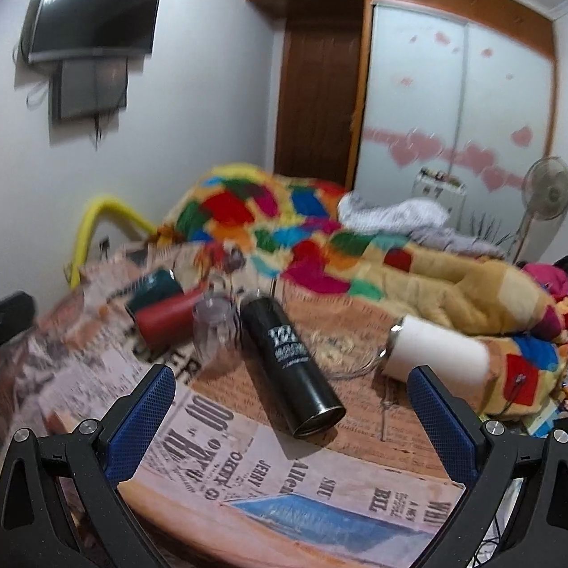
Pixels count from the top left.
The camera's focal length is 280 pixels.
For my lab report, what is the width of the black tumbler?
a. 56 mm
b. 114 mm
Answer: a
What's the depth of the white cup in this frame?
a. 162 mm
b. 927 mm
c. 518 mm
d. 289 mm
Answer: d
